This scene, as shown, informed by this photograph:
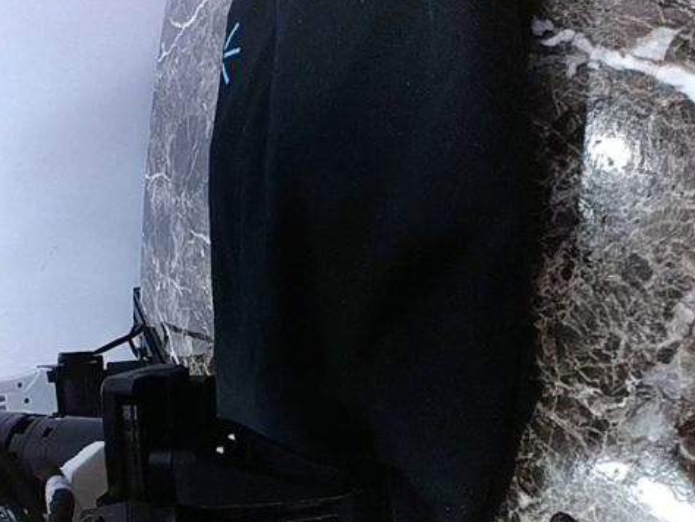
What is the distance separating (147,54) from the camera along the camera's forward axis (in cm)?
63.1

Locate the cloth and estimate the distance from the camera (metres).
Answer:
(368,236), 0.174 metres

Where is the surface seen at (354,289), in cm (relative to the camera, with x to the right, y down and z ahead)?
(0.2, 1.0, 18.4)

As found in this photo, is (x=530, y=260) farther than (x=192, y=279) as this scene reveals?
No

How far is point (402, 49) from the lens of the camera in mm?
158

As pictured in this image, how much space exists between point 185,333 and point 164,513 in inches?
13.44

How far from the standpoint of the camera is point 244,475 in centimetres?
16.1

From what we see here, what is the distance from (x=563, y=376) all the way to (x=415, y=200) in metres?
0.068

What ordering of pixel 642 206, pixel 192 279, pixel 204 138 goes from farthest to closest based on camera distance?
pixel 192 279 > pixel 204 138 > pixel 642 206

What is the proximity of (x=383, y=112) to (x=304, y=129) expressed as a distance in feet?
0.146

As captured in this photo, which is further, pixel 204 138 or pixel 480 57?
pixel 204 138

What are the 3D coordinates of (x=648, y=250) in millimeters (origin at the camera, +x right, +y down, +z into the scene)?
(75, -4, 111)

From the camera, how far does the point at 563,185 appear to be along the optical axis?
13.2 centimetres

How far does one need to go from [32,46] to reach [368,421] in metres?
0.673

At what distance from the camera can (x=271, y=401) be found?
23.3 centimetres

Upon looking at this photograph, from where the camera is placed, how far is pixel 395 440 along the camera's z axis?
16.6cm

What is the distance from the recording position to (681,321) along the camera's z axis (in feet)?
0.337

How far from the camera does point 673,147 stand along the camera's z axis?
10.3 cm
